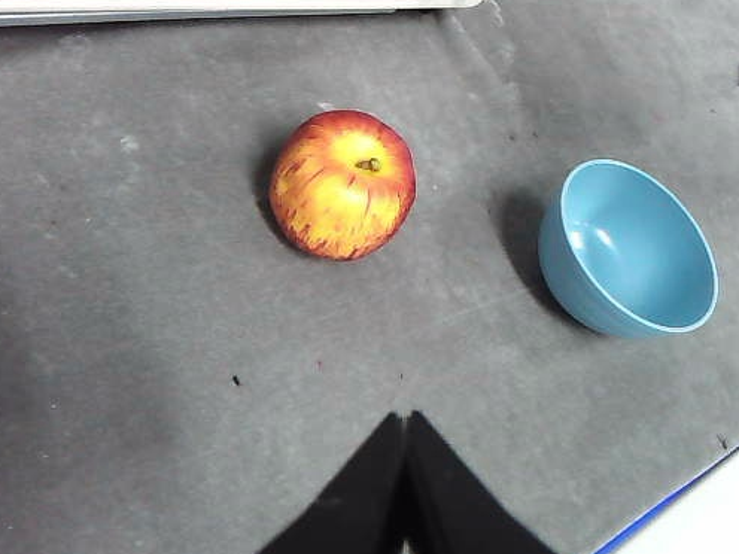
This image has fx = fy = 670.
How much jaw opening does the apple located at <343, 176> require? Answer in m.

0.069 m.

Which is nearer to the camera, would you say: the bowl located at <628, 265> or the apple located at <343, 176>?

The apple.

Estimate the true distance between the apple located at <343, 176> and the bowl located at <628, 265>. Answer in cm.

24.0 cm.

